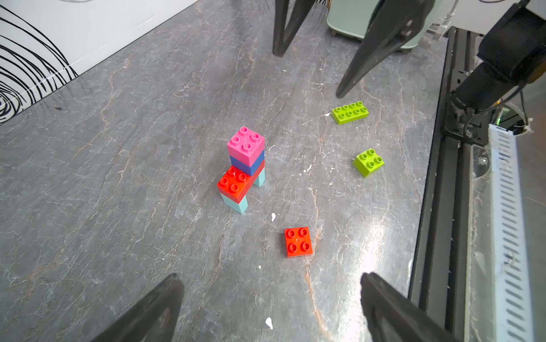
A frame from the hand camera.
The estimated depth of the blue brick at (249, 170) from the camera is 0.231 m.
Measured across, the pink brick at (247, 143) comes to 0.036 m.
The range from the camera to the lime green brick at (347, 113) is 0.359 m.
